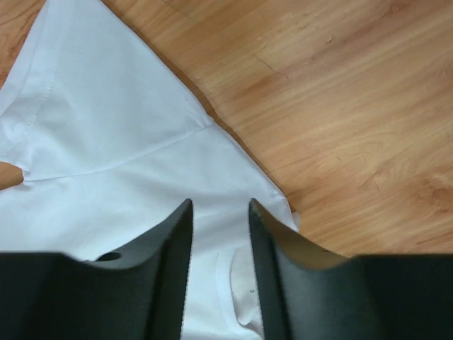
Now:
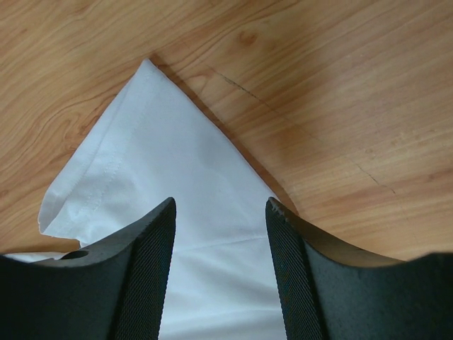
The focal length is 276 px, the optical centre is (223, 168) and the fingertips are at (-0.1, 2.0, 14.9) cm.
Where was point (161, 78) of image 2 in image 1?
out of view
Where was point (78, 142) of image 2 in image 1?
[10, 65]
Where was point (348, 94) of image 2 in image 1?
out of view
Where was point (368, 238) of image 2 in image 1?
[275, 127]
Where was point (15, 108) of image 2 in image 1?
out of view
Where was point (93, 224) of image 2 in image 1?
[32, 146]
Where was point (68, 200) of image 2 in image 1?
[3, 117]
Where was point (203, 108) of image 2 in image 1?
[120, 14]
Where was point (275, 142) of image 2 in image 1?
[184, 42]
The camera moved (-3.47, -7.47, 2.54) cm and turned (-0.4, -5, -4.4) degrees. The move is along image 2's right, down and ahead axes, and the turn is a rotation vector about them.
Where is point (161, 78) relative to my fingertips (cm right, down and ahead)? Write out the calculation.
Match in image 1: out of view, so can't triangulate
Depth ≈ 16.1 cm
Right of the camera = (x - centre x) * depth / focal length = (161 - 223) * 16.1 / 276 = -3.6 cm
Down from the camera = (y - centre y) * depth / focal length = (78 - 168) * 16.1 / 276 = -5.3 cm
Offset = (right, down, depth) - fingertips = (-3.6, -5.3, 16.1) - (-0.1, 2.0, 14.9) = (-3.5, -7.3, 1.2) cm
Between the fingers? no
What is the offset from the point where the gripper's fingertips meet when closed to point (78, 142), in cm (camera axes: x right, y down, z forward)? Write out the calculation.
Match in image 1: (10, 65)
Lens distortion: small
Corrected for the turn = (10, 65) rotated by (0.4, 5, 4.4) degrees = (53, 55)
Disparity in y = 55 - 142 = -87 px
Pixels from centre = 55 - 168 = -113 px
Depth = (focal length * move down - pixels from centre * move ahead) / disparity = (276 * (-7.47) - (-113) * 2.54) / (-87) = (-2061.72 - (-287.02)) / (-87) = -1774.7 / (-87) = 20.4 cm
Right of the camera ≈ -10.9 cm
Down from the camera ≈ -2.0 cm
Offset = (right, down, depth) - fingertips = (-10.9, -2.0, 20.4) - (-0.1, 2.0, 14.9) = (-10.8, -4.0, 5.5) cm
Between the fingers? no
